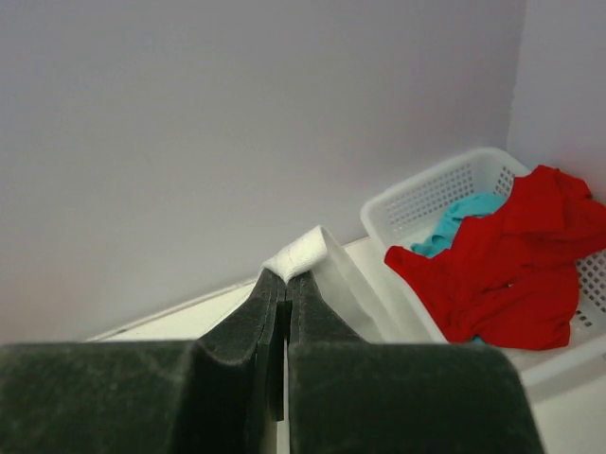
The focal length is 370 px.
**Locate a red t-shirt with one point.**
<516, 270>

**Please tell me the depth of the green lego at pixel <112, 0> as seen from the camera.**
Green lego not visible

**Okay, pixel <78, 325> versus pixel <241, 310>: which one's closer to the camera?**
Pixel <241, 310>

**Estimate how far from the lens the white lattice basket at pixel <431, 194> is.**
64.9 centimeters

